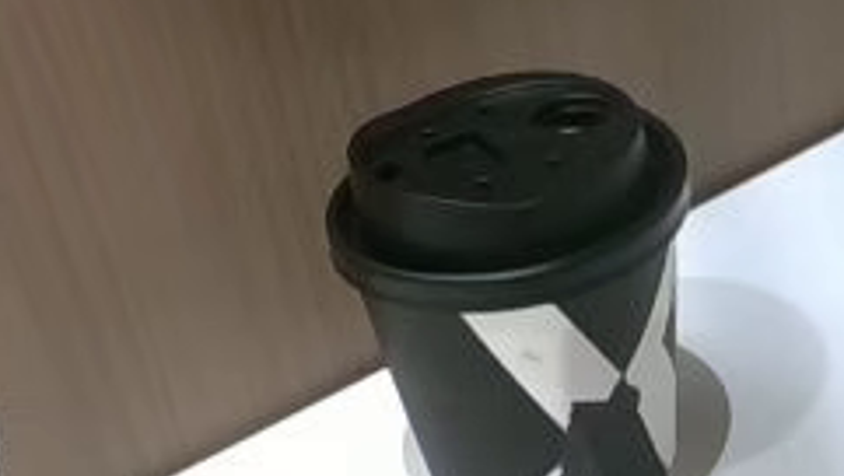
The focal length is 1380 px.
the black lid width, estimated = 0.086 metres
